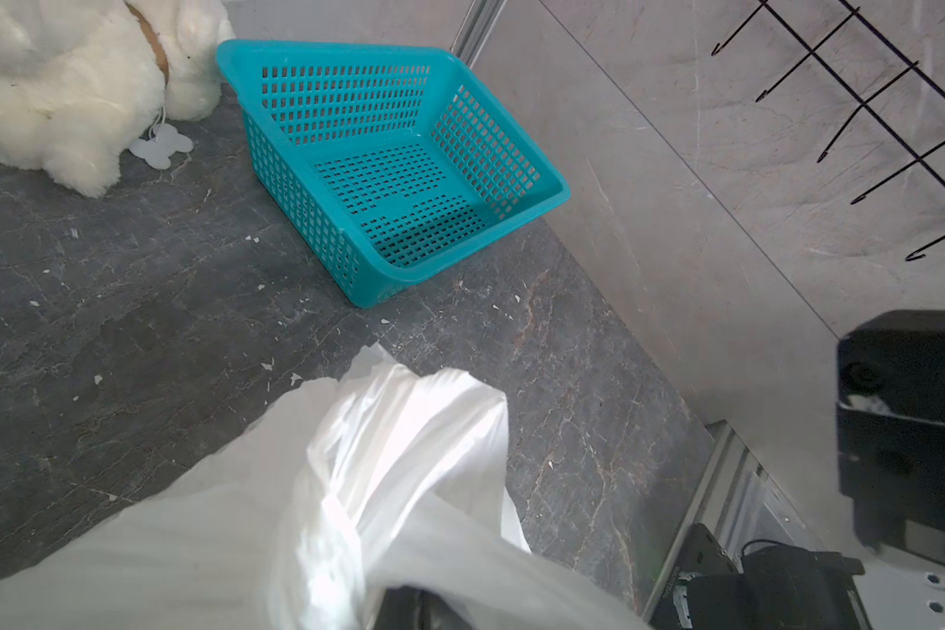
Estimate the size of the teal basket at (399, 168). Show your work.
True span ≈ 26.2 cm
Opposite edges: (311, 43), (468, 255)
Span in pixels = √((468 − 311)² + (255 − 43)²) = 264 px
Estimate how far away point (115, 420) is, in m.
0.27
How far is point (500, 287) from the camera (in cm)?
52.8
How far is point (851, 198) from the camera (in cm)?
46.9
